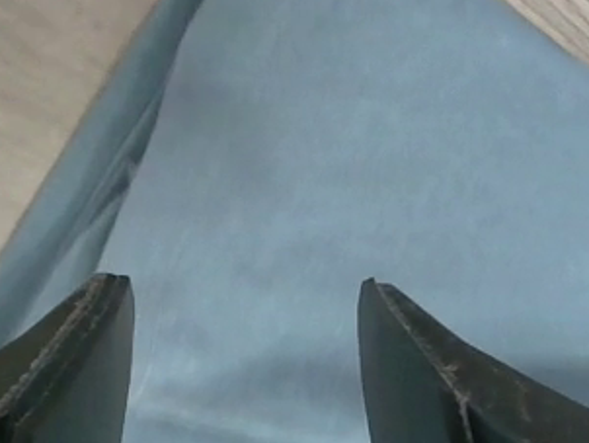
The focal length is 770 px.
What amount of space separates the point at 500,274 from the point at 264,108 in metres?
0.101

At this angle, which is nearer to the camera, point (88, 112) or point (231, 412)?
point (88, 112)

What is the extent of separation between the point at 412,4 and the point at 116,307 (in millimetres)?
127

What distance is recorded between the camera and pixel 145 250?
0.707 ft

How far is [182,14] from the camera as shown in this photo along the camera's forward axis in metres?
0.193

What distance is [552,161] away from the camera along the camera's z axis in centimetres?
24.4

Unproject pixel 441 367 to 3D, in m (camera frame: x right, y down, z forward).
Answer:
(0.018, 0.018, 0.098)

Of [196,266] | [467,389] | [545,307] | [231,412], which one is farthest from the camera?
[545,307]

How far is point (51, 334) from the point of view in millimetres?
108

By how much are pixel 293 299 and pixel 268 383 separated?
0.031m

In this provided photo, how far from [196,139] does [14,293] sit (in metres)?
0.066

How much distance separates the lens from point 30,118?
0.192 meters

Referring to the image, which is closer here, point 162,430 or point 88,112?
point 88,112

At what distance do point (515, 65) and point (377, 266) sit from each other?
0.239ft

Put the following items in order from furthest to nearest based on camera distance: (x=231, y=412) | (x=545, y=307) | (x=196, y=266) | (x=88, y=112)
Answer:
(x=545, y=307) > (x=231, y=412) > (x=196, y=266) > (x=88, y=112)

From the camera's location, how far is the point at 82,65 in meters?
0.191

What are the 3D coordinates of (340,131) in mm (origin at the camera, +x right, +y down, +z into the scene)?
(13, -26, 219)

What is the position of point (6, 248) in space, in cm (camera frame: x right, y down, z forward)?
(-7.8, 0.7, 20.4)

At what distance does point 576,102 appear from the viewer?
23.8cm

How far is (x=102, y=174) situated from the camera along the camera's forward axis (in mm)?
204

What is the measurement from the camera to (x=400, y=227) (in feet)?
0.778

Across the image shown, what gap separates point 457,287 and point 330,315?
0.143 feet

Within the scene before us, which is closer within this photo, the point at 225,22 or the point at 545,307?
the point at 225,22
